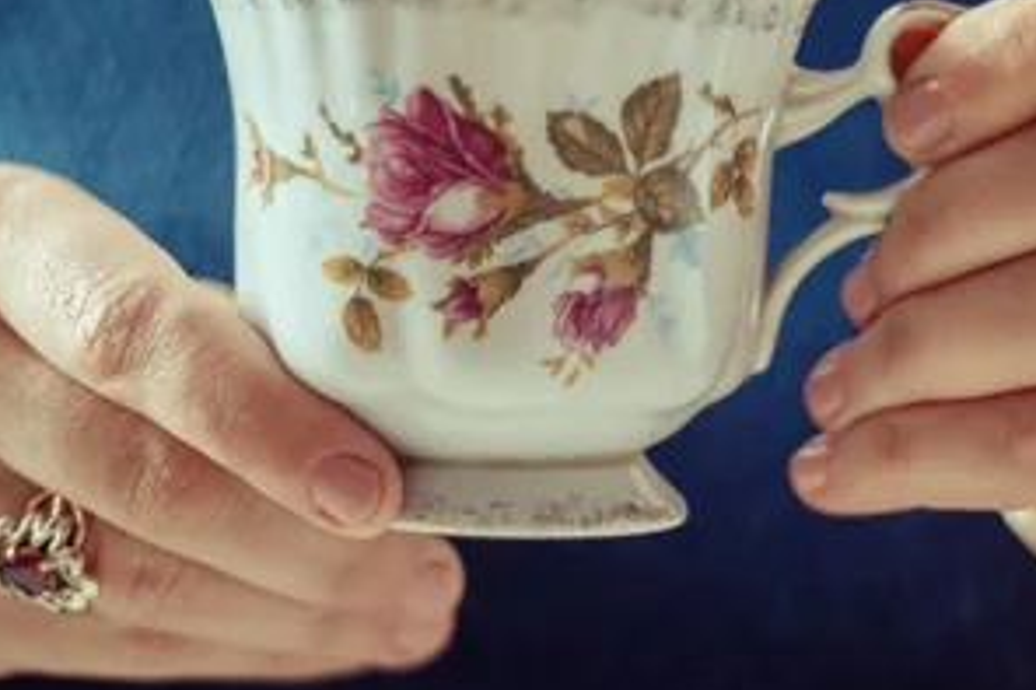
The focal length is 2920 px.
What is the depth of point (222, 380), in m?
0.403
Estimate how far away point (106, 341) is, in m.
0.405
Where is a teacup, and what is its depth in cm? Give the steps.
Position in the image: (526, 201)
Opposite edges: (232, 96), (792, 285)
Span in the image = √((792 − 232)² + (285 − 96)²) = 591 px
Actual span ≈ 8.2 cm
Distance from the camera = focal length × actual span ÷ span in the image = 2920 × 8.2 ÷ 591 = 40.5 cm
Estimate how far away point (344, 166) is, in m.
0.403
